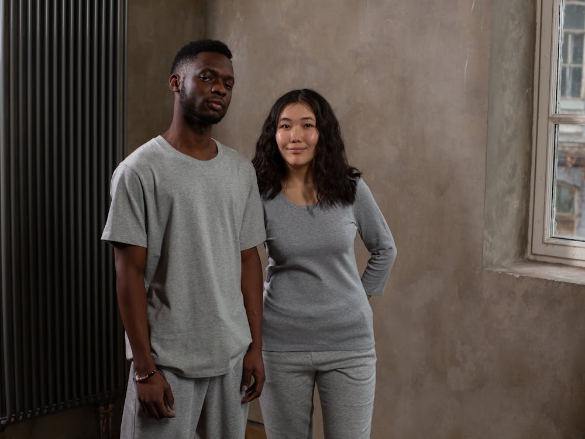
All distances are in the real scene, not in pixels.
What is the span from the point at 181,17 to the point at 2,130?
3.84 feet

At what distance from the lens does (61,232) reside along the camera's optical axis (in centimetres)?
276

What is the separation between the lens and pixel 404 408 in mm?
2709

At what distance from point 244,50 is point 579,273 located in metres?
1.86

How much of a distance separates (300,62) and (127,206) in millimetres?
1713

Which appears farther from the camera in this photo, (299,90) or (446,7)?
(446,7)

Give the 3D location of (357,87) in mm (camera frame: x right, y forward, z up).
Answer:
(277, 2773, 565)

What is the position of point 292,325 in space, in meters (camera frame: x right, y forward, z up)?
(0.00, 1.77, -0.29)

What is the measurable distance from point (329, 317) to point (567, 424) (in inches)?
41.6

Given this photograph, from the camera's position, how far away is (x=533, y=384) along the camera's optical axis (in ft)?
7.56

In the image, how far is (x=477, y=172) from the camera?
2.44 metres

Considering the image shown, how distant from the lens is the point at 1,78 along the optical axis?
99.2 inches

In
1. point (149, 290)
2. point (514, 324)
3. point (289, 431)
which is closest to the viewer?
point (149, 290)

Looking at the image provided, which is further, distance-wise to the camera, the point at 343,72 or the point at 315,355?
the point at 343,72

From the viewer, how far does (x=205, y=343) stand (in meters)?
1.53

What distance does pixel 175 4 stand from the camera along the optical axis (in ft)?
10.7

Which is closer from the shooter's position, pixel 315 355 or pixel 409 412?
pixel 315 355

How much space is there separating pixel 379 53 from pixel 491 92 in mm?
522

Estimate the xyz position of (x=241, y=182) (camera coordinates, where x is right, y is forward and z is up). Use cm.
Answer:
(-13, 165, 9)

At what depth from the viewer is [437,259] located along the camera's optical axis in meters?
2.57

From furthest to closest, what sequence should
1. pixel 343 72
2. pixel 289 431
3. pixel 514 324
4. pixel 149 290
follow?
pixel 343 72 > pixel 514 324 > pixel 289 431 > pixel 149 290

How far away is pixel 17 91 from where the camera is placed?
8.53 feet

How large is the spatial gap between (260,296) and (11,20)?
64.3 inches
